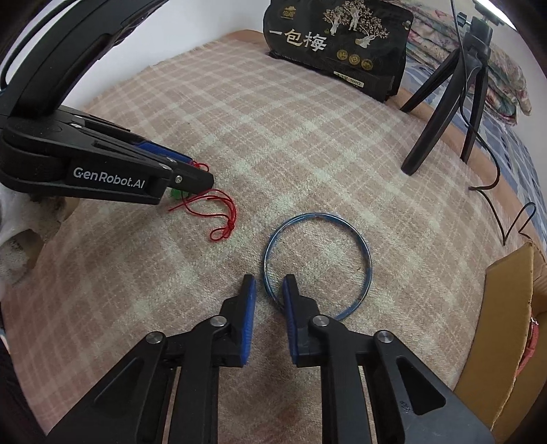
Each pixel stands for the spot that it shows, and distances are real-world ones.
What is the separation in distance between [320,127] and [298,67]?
168 mm

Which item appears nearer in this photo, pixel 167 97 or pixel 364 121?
pixel 364 121

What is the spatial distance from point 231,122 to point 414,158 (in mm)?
181

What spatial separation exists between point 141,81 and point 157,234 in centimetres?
33.0

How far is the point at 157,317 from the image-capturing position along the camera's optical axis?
10.8 cm

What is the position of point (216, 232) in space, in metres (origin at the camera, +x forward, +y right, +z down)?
(0.134, -0.034, 0.003)

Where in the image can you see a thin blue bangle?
[365,252]

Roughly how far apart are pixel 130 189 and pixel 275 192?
0.098 meters

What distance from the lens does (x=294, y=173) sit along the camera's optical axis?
0.155 metres

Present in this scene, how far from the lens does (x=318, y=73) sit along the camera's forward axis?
246 mm

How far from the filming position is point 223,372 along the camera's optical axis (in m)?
0.095

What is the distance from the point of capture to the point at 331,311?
0.111 metres

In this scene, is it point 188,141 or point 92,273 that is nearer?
point 92,273

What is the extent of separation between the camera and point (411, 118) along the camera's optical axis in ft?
0.677

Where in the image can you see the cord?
(230, 225)

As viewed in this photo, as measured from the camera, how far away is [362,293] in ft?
0.377

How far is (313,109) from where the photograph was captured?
0.643ft

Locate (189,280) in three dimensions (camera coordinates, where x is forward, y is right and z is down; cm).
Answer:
(11.9, -4.9, 3.3)

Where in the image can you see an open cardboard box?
[505,324]

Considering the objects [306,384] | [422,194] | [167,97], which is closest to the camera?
[306,384]

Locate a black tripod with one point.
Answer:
[444, 102]
